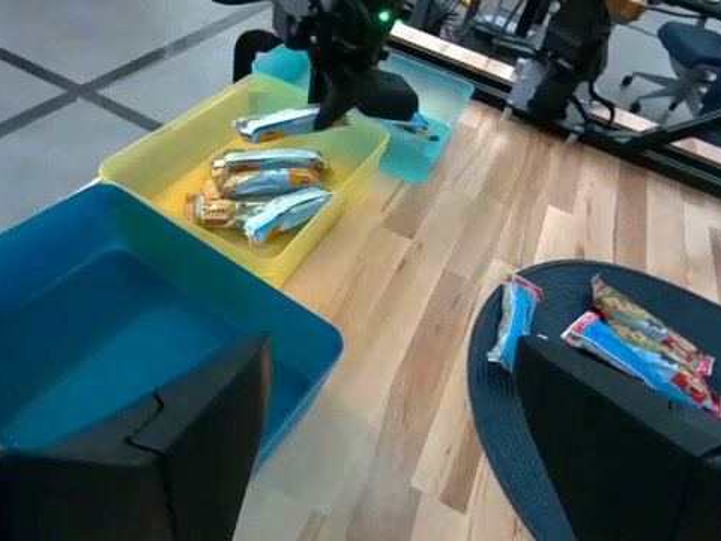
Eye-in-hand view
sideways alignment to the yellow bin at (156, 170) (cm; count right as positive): -21.2
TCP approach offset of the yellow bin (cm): 38.9
